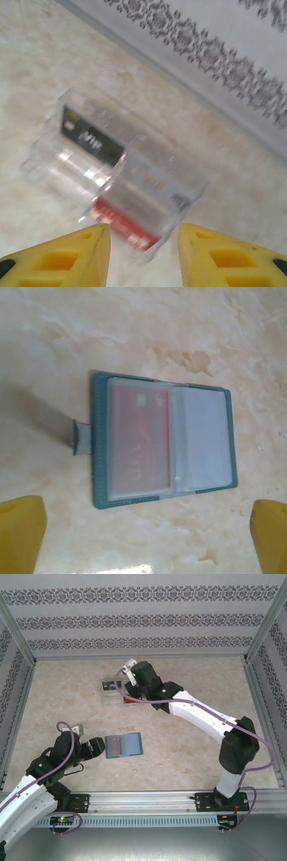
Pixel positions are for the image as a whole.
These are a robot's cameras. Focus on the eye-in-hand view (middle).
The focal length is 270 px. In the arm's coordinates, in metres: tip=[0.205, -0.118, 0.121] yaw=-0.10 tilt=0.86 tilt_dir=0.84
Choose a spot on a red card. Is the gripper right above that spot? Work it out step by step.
Red card: pixel (139, 442)
Where the gripper would land: (57, 489)
Offset right in the picture ≈ 0.060 m
Offset up in the picture ≈ 0.035 m
Picture right, in the arm's axes = (cos(yaw), sin(yaw)) = (cos(-0.10), sin(-0.10)) = (0.995, -0.100)
Picture up, in the arm's axes = (-sin(yaw), cos(yaw)) = (0.100, 0.995)
Move = offset right × picture right + offset up × picture up = 0.060 × (0.995, -0.100) + 0.035 × (0.100, 0.995) = (0.063, 0.029) m
Target = tip + move = (0.205, -0.118) + (0.063, 0.029) = (0.268, -0.089) m
Distance to move = √(0.063² + 0.029²) = 0.069 m
Lined up (within 0.02 m)? 0.069 ≥ 0.02, so no
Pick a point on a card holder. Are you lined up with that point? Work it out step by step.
Card holder: pixel (164, 440)
Where the gripper would land: (57, 489)
Offset right in the picture ≈ 0.085 m
Offset up in the picture ≈ 0.039 m
Picture right, in the arm's axes = (cos(yaw), sin(yaw)) = (cos(-0.10), sin(-0.10)) = (0.995, -0.100)
Picture up, in the arm's axes = (-sin(yaw), cos(yaw)) = (0.100, 0.995)
Move = offset right × picture right + offset up × picture up = 0.085 × (0.995, -0.100) + 0.039 × (0.100, 0.995) = (0.088, 0.030) m
Target = tip + move = (0.205, -0.118) + (0.088, 0.030) = (0.293, -0.088) m
Distance to move = √(0.088² + 0.030²) = 0.093 m
Lined up (within 0.02 m)? 0.093 ≥ 0.02, so no
